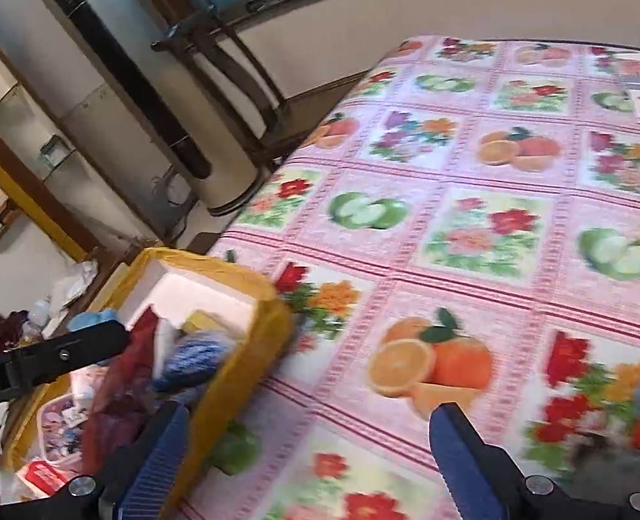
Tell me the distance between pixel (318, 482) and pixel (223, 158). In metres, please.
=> Around 1.919 metres.
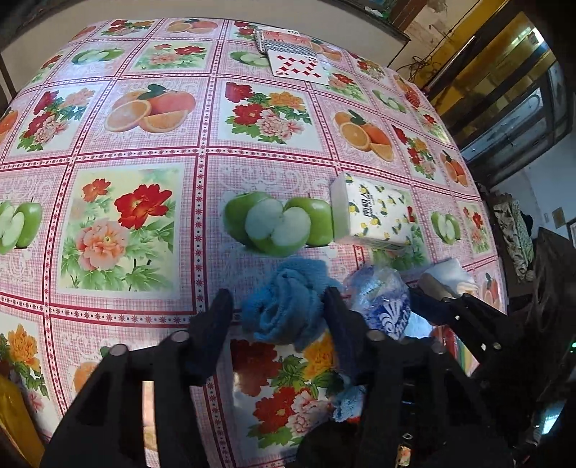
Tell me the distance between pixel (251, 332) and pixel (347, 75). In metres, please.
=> Around 0.366 metres.
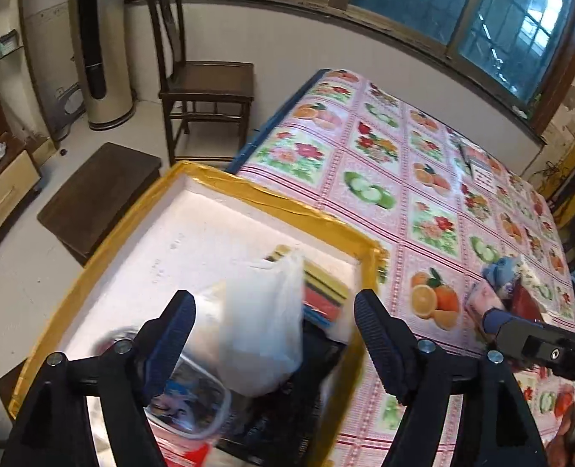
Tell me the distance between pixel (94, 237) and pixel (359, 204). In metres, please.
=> Around 0.596 metres.
